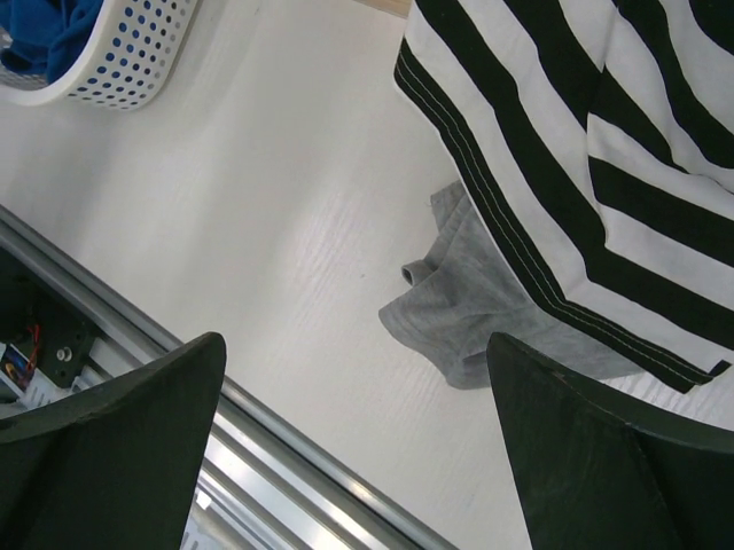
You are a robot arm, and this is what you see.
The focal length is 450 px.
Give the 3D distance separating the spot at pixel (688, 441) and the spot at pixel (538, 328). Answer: 21.4 centimetres
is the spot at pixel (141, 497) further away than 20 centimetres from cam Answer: no
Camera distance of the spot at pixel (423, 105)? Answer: 28.3 centimetres
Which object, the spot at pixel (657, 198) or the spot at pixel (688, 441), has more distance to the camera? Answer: the spot at pixel (657, 198)
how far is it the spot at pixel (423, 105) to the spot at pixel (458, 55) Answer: 3.7 centimetres
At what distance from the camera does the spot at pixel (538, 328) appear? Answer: 27.1 centimetres
